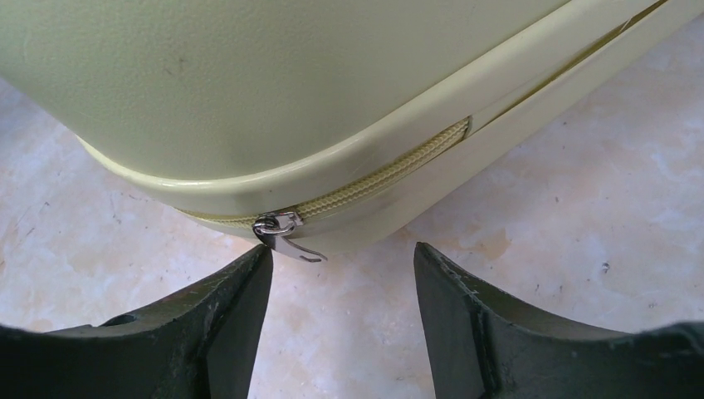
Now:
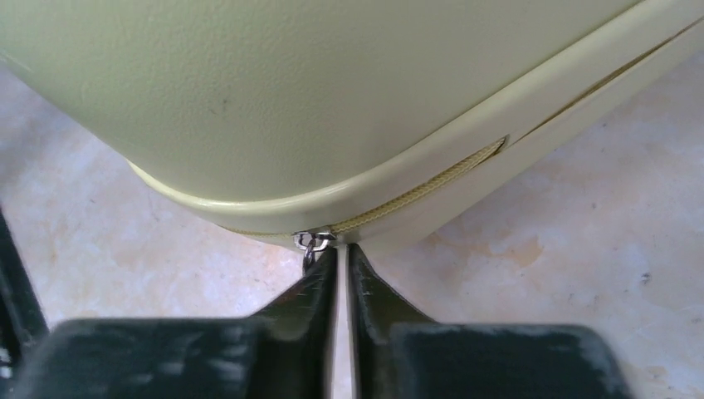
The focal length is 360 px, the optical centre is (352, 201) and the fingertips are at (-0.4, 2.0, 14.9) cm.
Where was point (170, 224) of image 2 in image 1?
[133, 225]
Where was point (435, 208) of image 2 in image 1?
[405, 194]
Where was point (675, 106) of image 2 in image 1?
[627, 106]
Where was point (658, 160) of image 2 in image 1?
[614, 156]
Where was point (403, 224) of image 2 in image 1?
[373, 210]
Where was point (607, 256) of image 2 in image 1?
[570, 247]
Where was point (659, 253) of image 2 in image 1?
[617, 243]
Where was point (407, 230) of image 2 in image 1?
[380, 220]
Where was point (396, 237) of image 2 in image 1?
[369, 228]
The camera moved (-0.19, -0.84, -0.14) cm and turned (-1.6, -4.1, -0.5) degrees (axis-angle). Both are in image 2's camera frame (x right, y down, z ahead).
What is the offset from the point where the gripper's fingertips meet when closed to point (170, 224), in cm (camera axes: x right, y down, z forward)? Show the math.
In image 1: (133, 225)
Lens distortion: small, but the point shifts too little to triangulate reliably
Depth by eye: about 28.7 cm
Right of the camera = (x - centre x) * depth / focal length = (170 - 352) * 28.7 / 360 = -14.5 cm
Down from the camera = (y - centre y) * depth / focal length = (224 - 201) * 28.7 / 360 = 1.8 cm
From the fingertips = (right, down, depth) - fingertips = (-14.5, 1.8, 28.7) - (-0.4, 2.0, 14.9) = (-14.1, -0.2, 13.8) cm
Would closing now pinch that exact spot? no
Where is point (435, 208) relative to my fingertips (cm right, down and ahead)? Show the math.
In image 1: (405, 194)
Lens distortion: small
Without the rotation = (405, 194) rotated by (1.6, 4.1, 0.5) degrees = (432, 184)
Shift in y = 184 - 208 = -24 px
Pixels from centre = 184 - 201 = -17 px
Depth = (focal length * move down - pixels from centre * move ahead) / shift = (360 * (-0.84) - (-17) * (-0.14)) / (-24) = (-302.4 - 2.38) / (-24) = -304.78 / (-24) = 12.7 cm
Right of the camera = (x - centre x) * depth / focal length = (435 - 352) * 12.7 / 360 = 2.9 cm
Down from the camera = (y - centre y) * depth / focal length = (208 - 201) * 12.7 / 360 = 0.2 cm
From the fingertips = (right, down, depth) - fingertips = (2.9, 0.2, 12.7) - (-0.4, 2.0, 14.9) = (3.3, -1.8, -2.2) cm
Would closing now pinch that exact spot? no
